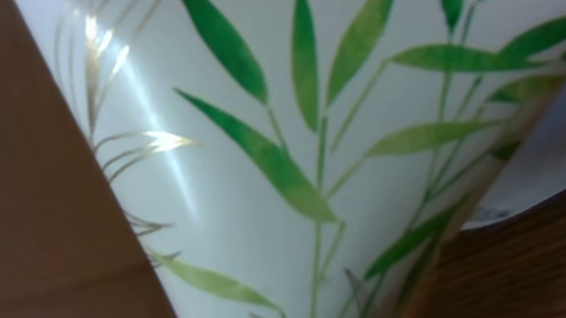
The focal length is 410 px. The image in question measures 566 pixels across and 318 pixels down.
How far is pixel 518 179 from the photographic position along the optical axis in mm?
152

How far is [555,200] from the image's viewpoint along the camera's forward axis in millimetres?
150

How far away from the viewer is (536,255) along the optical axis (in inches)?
6.27

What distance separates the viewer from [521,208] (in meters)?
0.16

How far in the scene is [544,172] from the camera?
147 mm

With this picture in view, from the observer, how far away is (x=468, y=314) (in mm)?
191

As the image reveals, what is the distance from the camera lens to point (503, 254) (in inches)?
6.75

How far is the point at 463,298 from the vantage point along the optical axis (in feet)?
0.63

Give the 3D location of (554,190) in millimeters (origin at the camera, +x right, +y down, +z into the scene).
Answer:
(100, 12, 150)

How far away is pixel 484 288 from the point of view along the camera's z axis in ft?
0.60

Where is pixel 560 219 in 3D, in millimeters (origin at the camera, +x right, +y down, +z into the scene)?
(102, 22, 150)
